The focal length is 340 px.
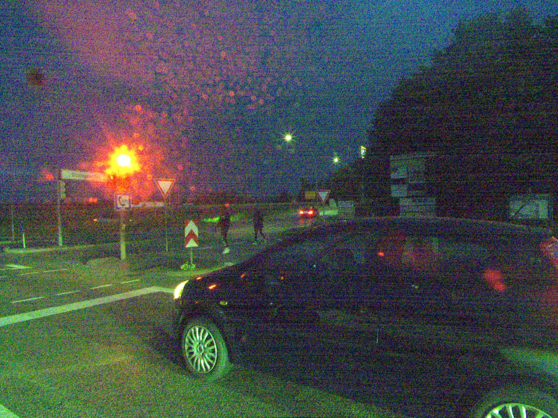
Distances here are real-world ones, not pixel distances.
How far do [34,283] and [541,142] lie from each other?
2483 centimetres

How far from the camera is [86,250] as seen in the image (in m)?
16.3

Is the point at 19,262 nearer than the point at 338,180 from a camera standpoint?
Yes

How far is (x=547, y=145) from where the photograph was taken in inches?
756

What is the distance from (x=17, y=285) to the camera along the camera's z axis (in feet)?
25.9

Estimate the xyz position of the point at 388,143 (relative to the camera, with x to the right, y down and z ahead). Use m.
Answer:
(9.22, -5.25, 28.28)

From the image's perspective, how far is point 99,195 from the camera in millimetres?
11890

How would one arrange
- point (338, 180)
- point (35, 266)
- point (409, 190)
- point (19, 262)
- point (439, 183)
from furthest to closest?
point (338, 180) > point (409, 190) > point (439, 183) > point (19, 262) > point (35, 266)

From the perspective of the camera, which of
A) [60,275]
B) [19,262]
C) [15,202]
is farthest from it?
[15,202]

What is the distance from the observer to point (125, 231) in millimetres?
32932

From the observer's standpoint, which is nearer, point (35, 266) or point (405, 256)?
point (405, 256)

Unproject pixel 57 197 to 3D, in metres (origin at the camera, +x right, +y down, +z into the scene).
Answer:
(-10.96, -0.56, 17.57)

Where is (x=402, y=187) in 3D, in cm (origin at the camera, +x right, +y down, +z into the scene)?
(912, -149, 2487)

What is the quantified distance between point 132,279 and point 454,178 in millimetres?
18442

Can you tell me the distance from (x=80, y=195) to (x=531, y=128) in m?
21.6

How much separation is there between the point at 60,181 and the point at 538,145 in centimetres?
2644

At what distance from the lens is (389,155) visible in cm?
2791

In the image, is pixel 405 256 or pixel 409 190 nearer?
pixel 405 256

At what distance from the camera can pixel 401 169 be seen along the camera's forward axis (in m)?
24.9

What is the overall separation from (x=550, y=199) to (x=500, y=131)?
4653 mm

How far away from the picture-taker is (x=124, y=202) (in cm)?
1223

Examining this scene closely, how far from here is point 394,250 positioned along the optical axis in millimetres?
2364

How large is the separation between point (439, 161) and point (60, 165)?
20869 mm
